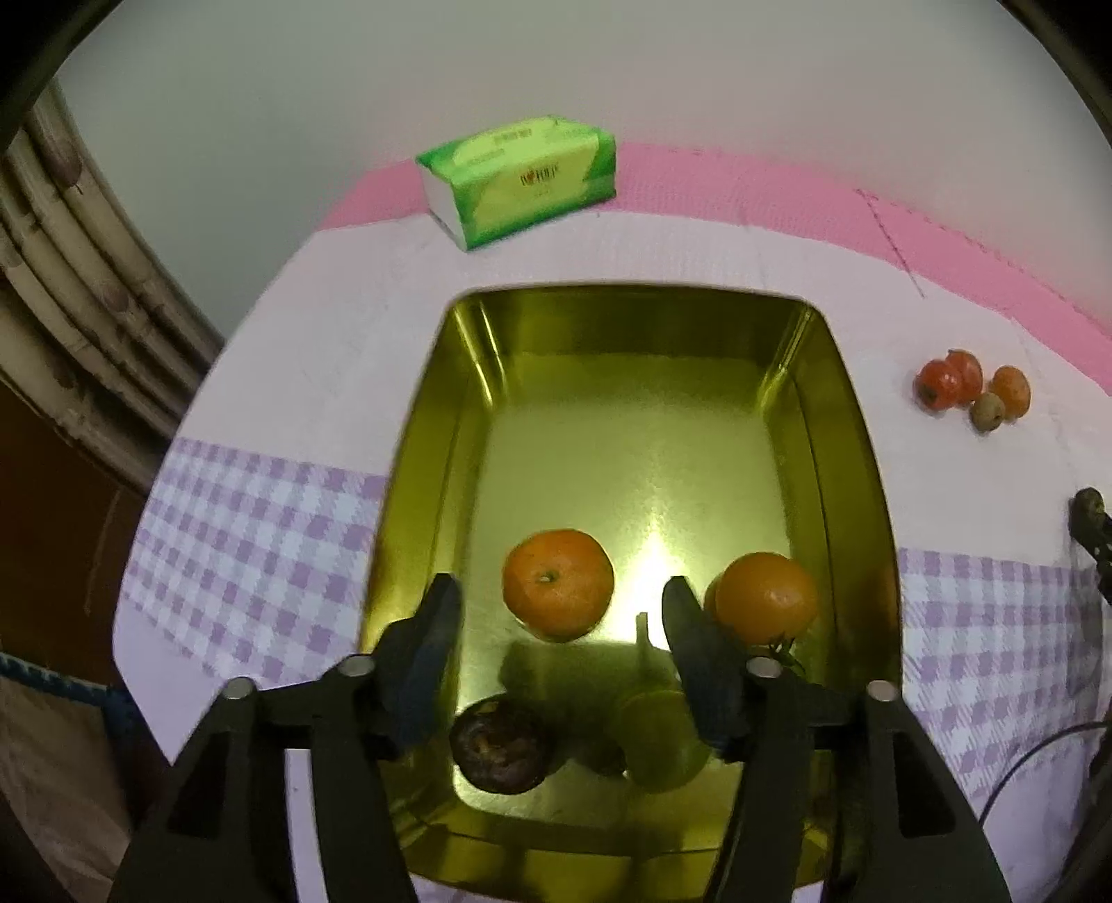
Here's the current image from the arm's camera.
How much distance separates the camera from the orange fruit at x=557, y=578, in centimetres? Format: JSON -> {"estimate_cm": 13.8}
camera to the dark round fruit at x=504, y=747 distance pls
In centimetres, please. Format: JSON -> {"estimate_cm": 11.8}
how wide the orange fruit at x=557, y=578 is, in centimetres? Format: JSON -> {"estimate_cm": 3.8}
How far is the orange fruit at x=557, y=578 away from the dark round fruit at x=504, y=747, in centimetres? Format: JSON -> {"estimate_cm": 6.1}
